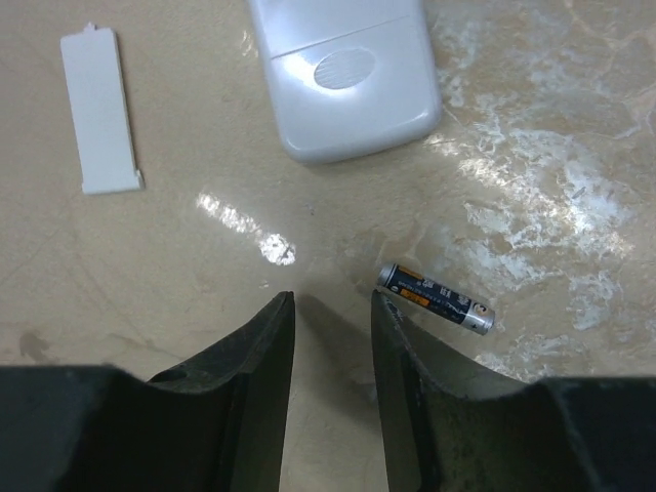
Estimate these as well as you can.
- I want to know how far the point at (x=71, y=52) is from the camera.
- 6.2 in.
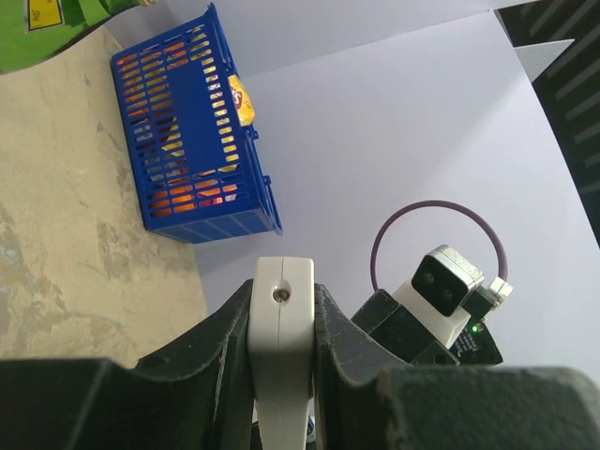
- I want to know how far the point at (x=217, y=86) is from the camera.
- 23.8 in.
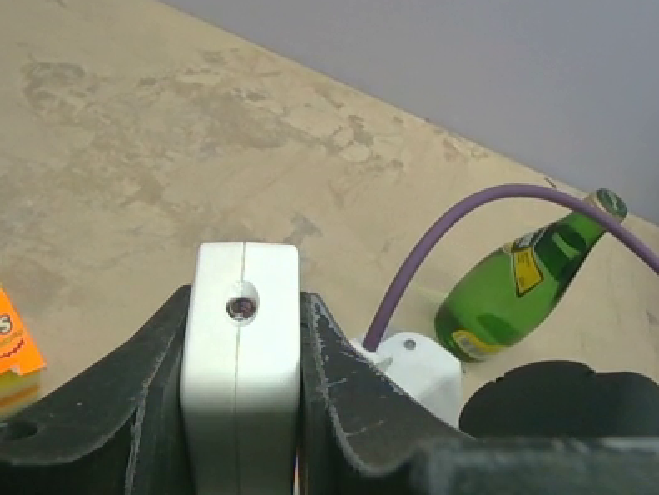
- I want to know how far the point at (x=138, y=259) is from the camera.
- 19.0 in.
